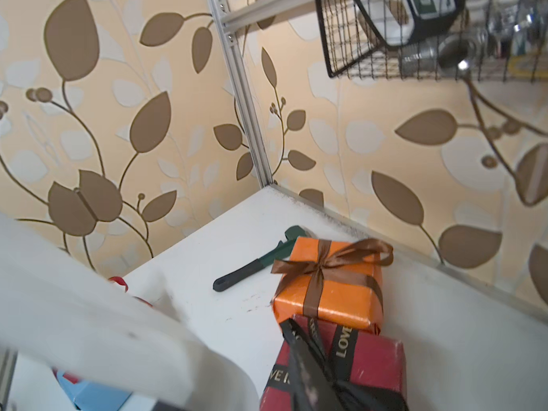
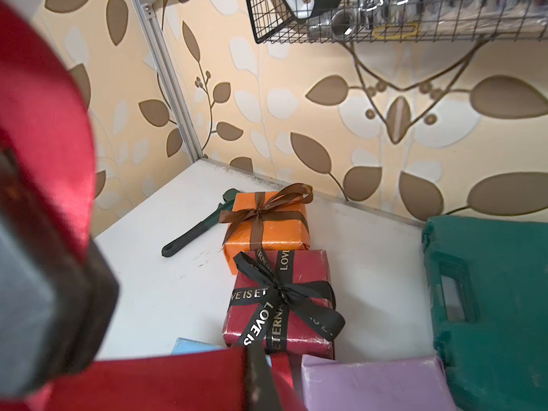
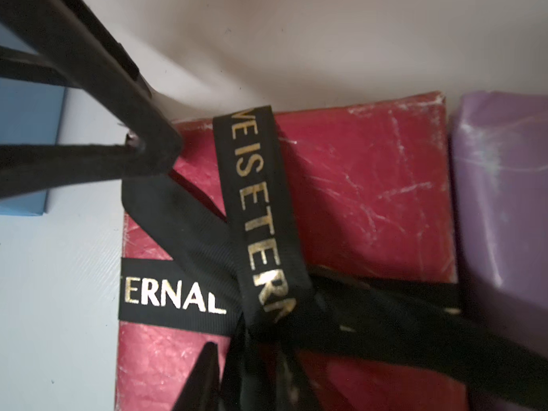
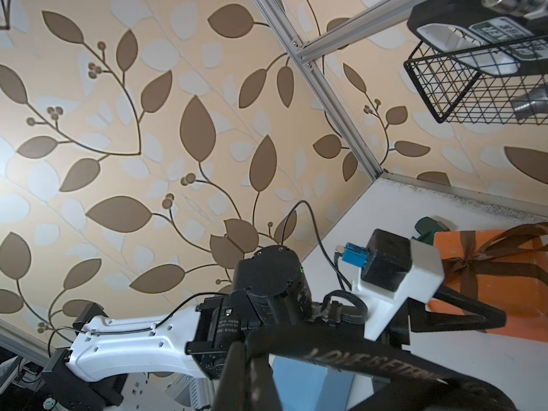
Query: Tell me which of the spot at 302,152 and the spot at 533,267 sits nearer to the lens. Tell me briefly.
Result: The spot at 533,267 is the nearer one.
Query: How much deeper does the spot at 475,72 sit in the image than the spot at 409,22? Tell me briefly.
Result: I'd say 5.4 cm.
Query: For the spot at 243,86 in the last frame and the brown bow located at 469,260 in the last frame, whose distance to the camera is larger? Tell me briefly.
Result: The spot at 243,86 in the last frame is the more distant one.
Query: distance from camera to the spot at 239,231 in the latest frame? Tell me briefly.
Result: The spot at 239,231 in the latest frame sits about 83.1 cm away.
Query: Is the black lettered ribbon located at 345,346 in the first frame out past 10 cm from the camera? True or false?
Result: true
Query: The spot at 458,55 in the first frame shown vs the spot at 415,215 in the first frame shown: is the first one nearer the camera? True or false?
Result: true
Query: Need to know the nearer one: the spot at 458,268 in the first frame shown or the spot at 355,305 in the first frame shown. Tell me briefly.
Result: Pretty sure it's the spot at 355,305 in the first frame shown.
